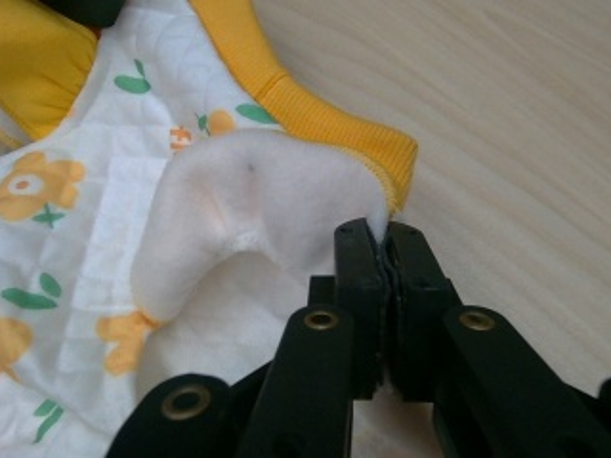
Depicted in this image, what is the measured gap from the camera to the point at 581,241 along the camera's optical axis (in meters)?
0.154

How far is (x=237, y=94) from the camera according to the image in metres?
0.123

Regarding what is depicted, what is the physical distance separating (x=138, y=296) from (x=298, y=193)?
0.172 ft

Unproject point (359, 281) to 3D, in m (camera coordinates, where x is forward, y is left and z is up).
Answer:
(0.075, -0.010, -0.010)

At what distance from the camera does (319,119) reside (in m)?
0.111

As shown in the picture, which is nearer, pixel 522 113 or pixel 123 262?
pixel 123 262

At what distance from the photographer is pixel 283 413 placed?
0.052m

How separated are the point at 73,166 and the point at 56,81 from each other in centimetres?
3.6

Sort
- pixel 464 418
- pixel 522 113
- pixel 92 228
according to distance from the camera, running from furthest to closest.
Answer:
1. pixel 522 113
2. pixel 92 228
3. pixel 464 418

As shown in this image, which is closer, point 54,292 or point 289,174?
point 289,174

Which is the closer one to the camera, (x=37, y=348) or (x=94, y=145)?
(x=37, y=348)

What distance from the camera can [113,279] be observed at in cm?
12.8

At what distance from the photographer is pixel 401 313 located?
2.94 inches

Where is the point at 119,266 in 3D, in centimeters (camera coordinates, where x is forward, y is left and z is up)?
(13.1, 5.6, -1.1)

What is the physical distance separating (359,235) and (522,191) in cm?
10.9

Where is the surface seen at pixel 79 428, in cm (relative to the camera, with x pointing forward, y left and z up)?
(9.9, 5.2, -4.6)

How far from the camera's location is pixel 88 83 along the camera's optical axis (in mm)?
164

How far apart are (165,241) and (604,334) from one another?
0.492ft

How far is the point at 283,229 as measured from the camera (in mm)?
97

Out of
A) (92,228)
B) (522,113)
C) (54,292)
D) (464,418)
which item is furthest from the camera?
(522,113)

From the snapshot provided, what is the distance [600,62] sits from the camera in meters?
0.184

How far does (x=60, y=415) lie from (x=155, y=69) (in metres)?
0.109
